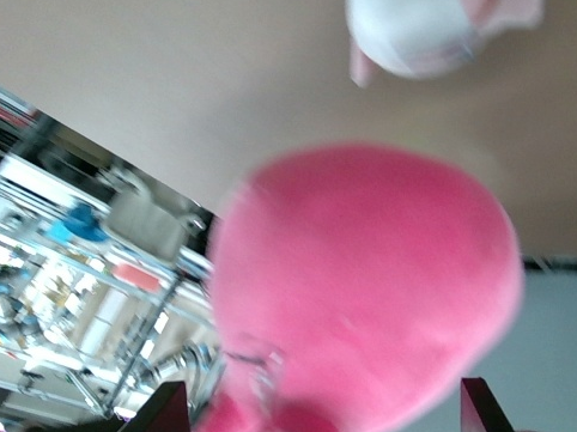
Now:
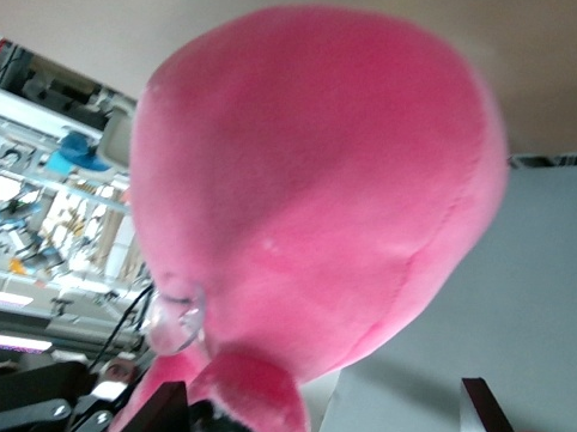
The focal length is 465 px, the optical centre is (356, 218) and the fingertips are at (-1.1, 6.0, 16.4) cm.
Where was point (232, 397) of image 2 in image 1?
out of view
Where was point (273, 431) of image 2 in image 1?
out of view
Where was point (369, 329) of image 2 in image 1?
[405, 400]
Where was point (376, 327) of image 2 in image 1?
[411, 398]
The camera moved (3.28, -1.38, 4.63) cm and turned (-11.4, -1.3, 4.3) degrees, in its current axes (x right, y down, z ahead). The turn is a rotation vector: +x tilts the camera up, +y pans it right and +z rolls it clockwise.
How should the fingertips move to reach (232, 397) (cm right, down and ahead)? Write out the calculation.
Same point in image 1: out of view, so can't triangulate
Estimated depth: about 19.2 cm
Right of the camera = (x - centre x) * depth / focal length = (232 - 356) * 19.2 / 465 = -5.1 cm
Down from the camera = (y - centre y) * depth / focal length = (397 - 218) * 19.2 / 465 = 7.4 cm
From the fingertips = (right, down, depth) - fingertips = (-5.1, 7.4, 19.2) - (-1.1, 6.0, 16.4) = (-4.0, 1.4, 2.8) cm
Between the fingers? no
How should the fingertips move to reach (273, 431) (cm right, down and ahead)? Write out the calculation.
Same point in image 1: out of view, so can't triangulate
Estimated depth: about 18.5 cm
Right of the camera = (x - centre x) * depth / focal length = (273 - 356) * 18.5 / 465 = -3.3 cm
Down from the camera = (y - centre y) * depth / focal length = (431 - 218) * 18.5 / 465 = 8.5 cm
From the fingertips = (right, down, depth) - fingertips = (-3.3, 8.5, 18.5) - (-1.1, 6.0, 16.4) = (-2.2, 2.5, 2.1) cm
Between the fingers? no
